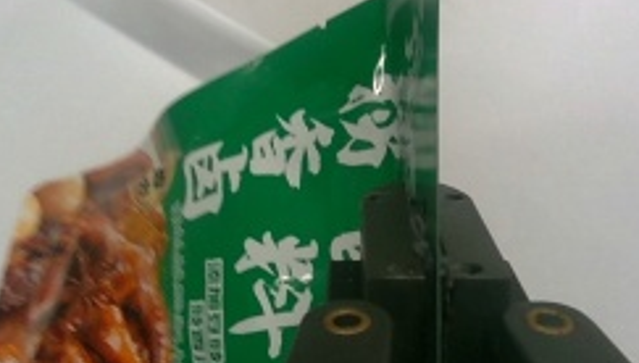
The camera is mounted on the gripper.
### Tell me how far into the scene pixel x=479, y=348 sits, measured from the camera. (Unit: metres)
0.077 m

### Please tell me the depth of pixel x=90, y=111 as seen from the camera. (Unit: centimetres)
26.6 cm

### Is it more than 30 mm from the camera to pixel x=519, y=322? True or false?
true

